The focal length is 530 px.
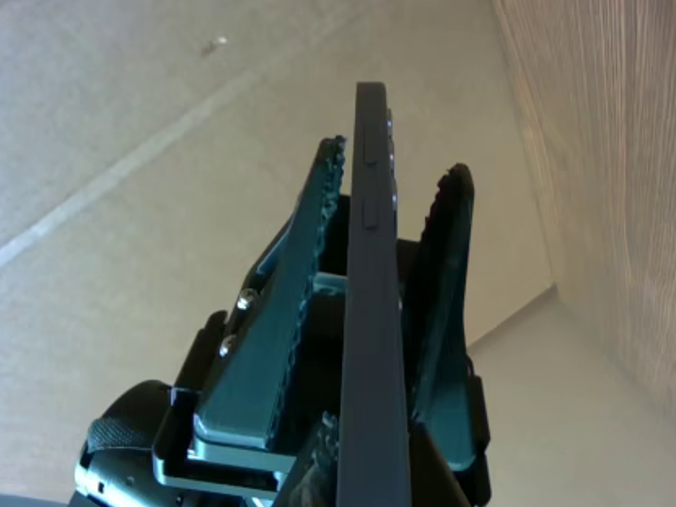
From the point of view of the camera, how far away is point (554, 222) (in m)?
0.710

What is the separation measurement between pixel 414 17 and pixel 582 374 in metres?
0.727

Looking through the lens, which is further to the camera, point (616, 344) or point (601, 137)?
point (616, 344)

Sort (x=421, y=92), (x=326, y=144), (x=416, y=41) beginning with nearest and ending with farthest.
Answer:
1. (x=326, y=144)
2. (x=416, y=41)
3. (x=421, y=92)

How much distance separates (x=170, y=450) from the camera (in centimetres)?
15.9

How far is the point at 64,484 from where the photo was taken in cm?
70.0

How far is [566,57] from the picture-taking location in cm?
42.2

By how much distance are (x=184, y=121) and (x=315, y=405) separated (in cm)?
34.2

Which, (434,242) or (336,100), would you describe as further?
(336,100)

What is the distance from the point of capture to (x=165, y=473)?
6.14 inches

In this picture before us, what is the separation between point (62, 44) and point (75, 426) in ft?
1.445

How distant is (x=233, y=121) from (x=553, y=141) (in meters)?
0.331

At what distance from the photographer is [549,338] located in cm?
97.1

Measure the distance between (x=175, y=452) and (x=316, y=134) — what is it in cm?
37.9

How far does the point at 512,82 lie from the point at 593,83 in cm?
14.8

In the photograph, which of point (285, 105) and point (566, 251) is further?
point (566, 251)

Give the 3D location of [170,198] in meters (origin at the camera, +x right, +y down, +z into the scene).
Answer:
(-0.146, -0.049, 0.481)

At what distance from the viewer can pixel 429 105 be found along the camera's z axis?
529 mm

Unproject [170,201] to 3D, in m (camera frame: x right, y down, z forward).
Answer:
(-0.147, -0.046, 0.483)

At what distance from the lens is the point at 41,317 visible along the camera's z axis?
0.507m

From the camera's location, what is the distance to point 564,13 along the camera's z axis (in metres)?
0.387

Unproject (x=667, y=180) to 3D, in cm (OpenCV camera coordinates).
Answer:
(26.5, -5.9, 40.1)

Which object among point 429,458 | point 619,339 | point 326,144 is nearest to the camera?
point 429,458
